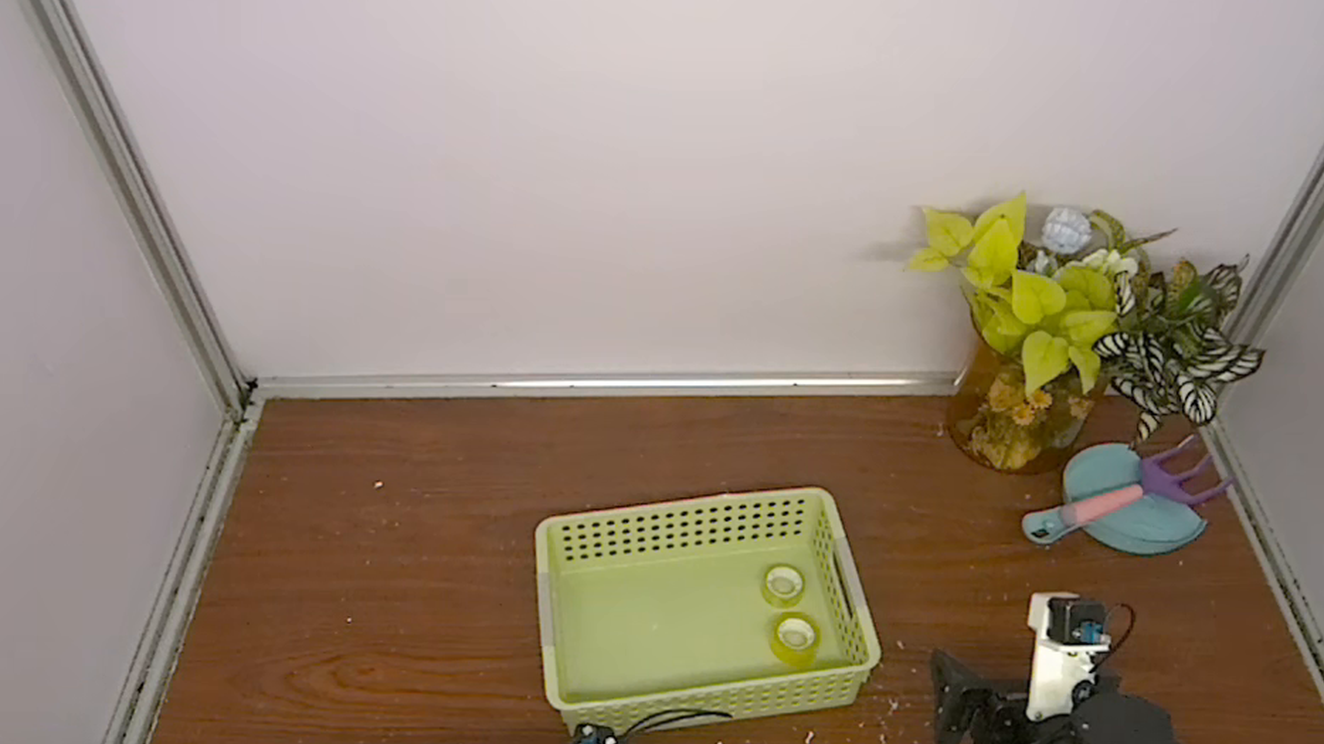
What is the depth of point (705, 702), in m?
0.912
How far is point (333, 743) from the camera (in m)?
0.959
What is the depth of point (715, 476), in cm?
114.9
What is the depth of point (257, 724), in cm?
98.1
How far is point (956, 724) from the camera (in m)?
0.771
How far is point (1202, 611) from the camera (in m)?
1.049
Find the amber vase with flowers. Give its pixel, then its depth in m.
(1010, 424), 1.104 m
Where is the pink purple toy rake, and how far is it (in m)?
(1156, 482), 1.133 m
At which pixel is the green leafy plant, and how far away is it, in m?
(1151, 340), 0.913 m
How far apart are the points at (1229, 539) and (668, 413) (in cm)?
63.1
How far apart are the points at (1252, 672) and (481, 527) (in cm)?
79.1
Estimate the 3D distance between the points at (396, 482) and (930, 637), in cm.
59.9
